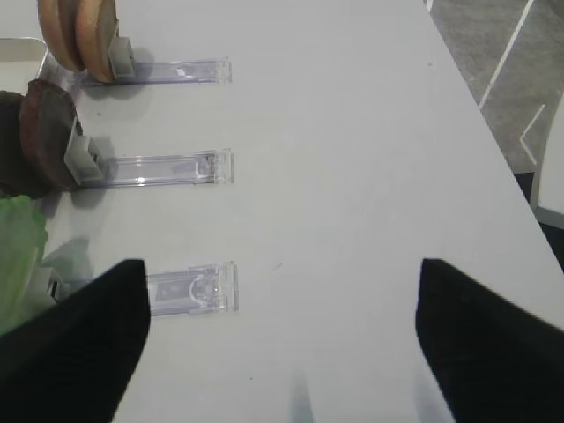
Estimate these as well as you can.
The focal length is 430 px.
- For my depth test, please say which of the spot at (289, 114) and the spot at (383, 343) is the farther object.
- Between the spot at (289, 114) and the spot at (383, 343), the object deeper in the scene is the spot at (289, 114).
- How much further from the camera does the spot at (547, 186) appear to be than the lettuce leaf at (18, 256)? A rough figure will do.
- The front-to-back separation from the lettuce leaf at (18, 256) back to the spot at (547, 186) is 204mm.
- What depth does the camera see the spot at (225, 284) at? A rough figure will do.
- In camera coordinates, the spot at (225, 284) has a depth of 343mm.
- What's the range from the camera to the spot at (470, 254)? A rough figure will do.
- In camera coordinates, the spot at (470, 254) has a depth of 366mm.
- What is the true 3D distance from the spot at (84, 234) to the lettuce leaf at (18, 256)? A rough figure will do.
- The Euclidean distance from the spot at (84, 234) to the lettuce leaf at (18, 256) measures 85mm.
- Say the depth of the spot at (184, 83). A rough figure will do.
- The spot at (184, 83) lies at roughly 488mm from the camera.
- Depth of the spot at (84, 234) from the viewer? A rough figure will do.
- Measured from the camera, the spot at (84, 234) is 367mm away.
